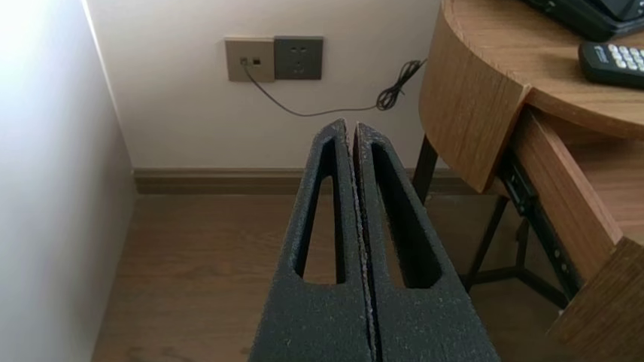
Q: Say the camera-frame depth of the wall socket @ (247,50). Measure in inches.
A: The wall socket @ (247,50) lies at roughly 34.2 inches from the camera.
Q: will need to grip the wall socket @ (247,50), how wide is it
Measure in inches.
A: Measured across, the wall socket @ (247,50) comes to 3.3 inches.
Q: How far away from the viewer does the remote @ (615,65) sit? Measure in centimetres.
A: In this image, the depth of the remote @ (615,65) is roughly 46.9 centimetres.
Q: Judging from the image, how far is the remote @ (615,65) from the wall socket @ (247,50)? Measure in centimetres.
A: From the remote @ (615,65) to the wall socket @ (247,50) it is 57.9 centimetres.
